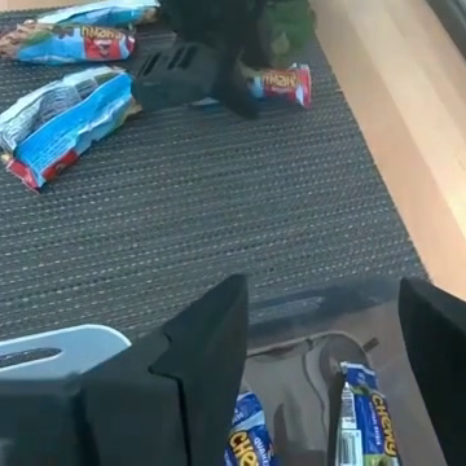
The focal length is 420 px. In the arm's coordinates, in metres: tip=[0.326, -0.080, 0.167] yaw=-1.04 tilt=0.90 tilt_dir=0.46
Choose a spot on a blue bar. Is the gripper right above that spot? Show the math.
Blue bar: at (249, 445)
Going straight down, the gripper lands at: (277, 410)
Offset right in the picture: about -0.017 m
Offset up in the picture: about -0.023 m
Picture right, in the arm's axes = (cos(yaw), sin(yaw)) = (cos(-1.04), sin(-1.04)) = (0.506, -0.862)
Picture up, in the arm's axes = (-sin(yaw), cos(yaw)) = (0.862, 0.506)
Move = offset right * picture right + offset up * picture up = -0.017 * (0.506, -0.862) + (-0.023) * (0.862, 0.506) = (-0.028, 0.003) m
Target = tip + move = (0.326, -0.080) + (-0.028, 0.003) = (0.298, -0.077) m
Distance to move = sqrt((-0.028)^2 + 0.003^2) = 0.028 m
Lined up (within 0.02 m)? 0.028 >= 0.02, so no
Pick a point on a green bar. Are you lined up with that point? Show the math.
Green bar: at (364, 421)
Going straight down, the gripper lands at: (277, 410)
Offset right in the picture: about 0.046 m
Offset up in the picture: about -0.010 m
Picture right, in the arm's axes = (cos(yaw), sin(yaw)) = (cos(-1.04), sin(-1.04)) = (0.506, -0.862)
Picture up, in the arm's axes = (-sin(yaw), cos(yaw)) = (0.862, 0.506)
Move = offset right * picture right + offset up * picture up = 0.046 * (0.506, -0.862) + (-0.010) * (0.862, 0.506) = (0.015, -0.045) m
Target = tip + move = (0.326, -0.080) + (0.015, -0.045) = (0.341, -0.125) m
Distance to move = sqrt(0.015^2 + (-0.045)^2) = 0.047 m
Lined up (within 0.02 m)? 0.047 >= 0.02, so no
